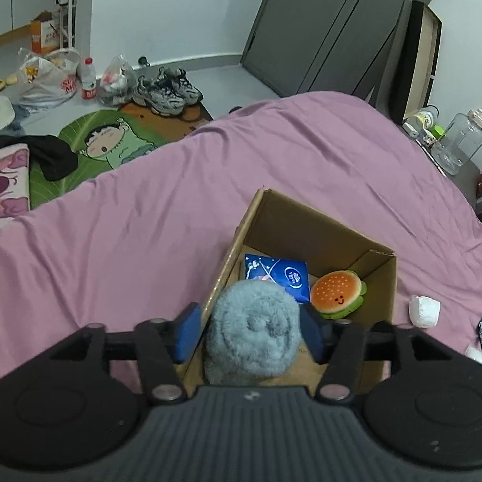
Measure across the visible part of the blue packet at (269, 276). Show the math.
Physical span ≈ 6.9 cm
Opposite edges: (244, 273), (308, 283)
Span in pixels = √((308 − 244)² + (283 − 273)²) = 65 px
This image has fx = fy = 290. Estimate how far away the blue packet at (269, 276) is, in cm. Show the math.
Distance from the camera = focal length × physical span / span in pixels = 290 × 6.9 / 65 = 30.8 cm
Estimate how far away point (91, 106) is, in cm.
95.4
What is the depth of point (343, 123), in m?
0.53
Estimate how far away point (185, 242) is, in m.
0.31
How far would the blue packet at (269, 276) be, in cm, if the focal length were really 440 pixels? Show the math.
Distance from the camera = focal length × physical span / span in pixels = 440 × 6.9 / 65 = 46.7 cm
